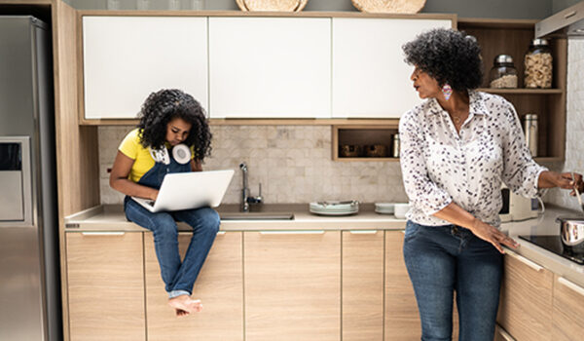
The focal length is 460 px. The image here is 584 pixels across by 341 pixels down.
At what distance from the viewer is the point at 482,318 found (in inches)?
66.2

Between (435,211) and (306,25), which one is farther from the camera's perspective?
(306,25)

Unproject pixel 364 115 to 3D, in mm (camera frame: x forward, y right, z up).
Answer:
(2625, 414, 314)

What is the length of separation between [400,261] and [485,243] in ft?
2.60

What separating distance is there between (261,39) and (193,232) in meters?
1.13

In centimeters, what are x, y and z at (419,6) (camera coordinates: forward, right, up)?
(276, 76, 98)

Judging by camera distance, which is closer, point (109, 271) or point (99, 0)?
point (109, 271)

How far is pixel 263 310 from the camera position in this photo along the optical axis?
8.09ft

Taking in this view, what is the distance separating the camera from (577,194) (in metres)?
1.65

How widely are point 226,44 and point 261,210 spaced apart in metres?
1.01

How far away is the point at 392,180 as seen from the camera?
9.89 ft

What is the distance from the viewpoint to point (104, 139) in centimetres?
289

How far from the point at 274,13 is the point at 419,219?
1470 millimetres

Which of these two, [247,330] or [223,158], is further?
[223,158]

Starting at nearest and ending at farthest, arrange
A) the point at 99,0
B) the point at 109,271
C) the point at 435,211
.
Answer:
the point at 435,211
the point at 109,271
the point at 99,0

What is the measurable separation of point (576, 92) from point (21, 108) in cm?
305

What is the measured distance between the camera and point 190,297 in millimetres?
2271

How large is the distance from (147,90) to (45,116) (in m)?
0.53

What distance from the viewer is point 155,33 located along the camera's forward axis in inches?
101

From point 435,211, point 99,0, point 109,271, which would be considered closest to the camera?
point 435,211

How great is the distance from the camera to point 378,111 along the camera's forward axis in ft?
8.63

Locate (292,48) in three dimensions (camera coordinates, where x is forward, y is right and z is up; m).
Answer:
(2.59, 0.00, 0.69)

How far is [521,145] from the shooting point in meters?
1.73
